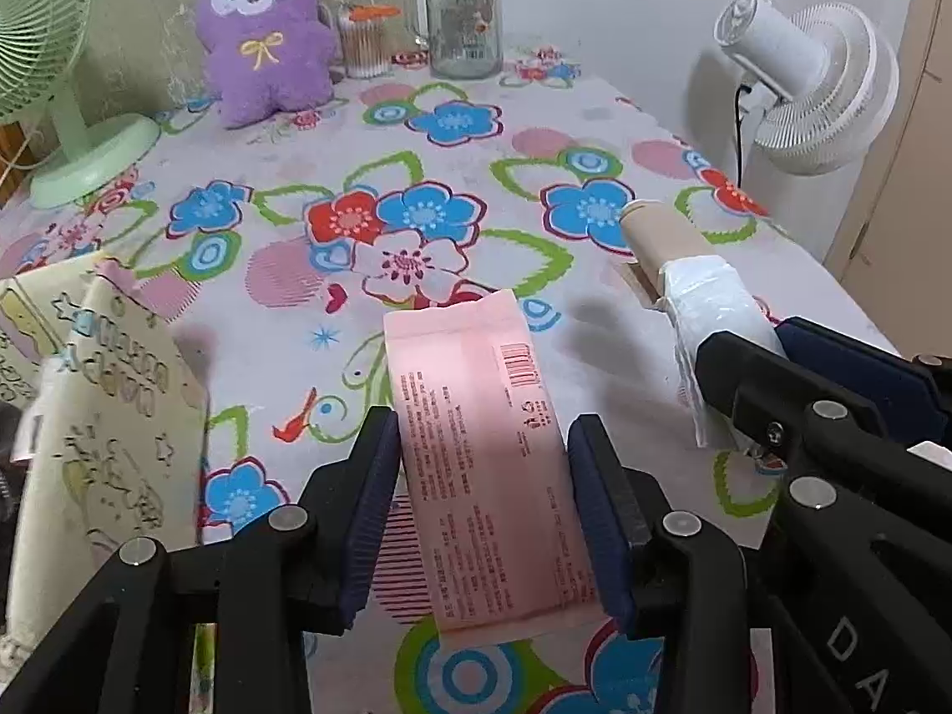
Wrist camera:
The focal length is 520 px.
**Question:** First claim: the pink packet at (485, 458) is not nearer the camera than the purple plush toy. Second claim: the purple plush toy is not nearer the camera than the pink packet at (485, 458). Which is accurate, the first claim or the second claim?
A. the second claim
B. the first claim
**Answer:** A

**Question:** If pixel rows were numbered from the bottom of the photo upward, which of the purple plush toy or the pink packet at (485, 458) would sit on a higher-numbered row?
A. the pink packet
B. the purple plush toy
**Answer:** B

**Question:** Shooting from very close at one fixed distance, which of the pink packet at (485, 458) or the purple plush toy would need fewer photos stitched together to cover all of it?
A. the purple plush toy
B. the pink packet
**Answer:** B

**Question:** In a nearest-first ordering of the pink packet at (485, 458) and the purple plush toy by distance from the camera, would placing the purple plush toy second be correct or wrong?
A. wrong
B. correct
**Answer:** B

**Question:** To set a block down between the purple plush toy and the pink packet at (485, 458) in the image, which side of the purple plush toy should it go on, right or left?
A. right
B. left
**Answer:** A

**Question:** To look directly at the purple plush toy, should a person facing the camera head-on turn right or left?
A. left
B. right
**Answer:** B

